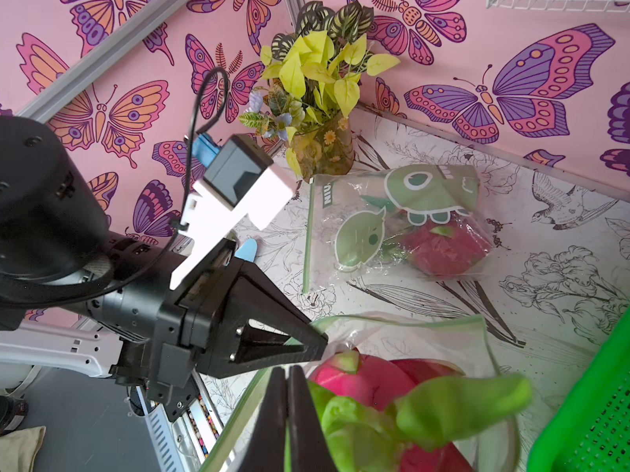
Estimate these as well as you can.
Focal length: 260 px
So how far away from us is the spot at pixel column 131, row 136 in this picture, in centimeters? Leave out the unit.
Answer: 55.3
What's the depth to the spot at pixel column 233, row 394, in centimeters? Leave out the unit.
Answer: 48.7
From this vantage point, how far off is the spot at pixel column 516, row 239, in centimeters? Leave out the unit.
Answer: 49.0
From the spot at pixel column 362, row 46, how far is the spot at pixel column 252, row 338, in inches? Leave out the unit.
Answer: 17.0
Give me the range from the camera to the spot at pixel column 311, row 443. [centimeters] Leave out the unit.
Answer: 6.4
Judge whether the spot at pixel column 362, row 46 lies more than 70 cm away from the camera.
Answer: no
